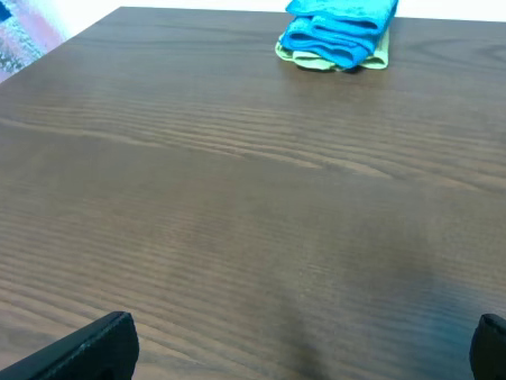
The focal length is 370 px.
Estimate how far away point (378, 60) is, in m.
0.44
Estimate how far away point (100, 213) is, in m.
0.31
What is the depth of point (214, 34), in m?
0.54
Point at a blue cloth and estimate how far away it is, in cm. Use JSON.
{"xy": [337, 28], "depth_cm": 41.2}
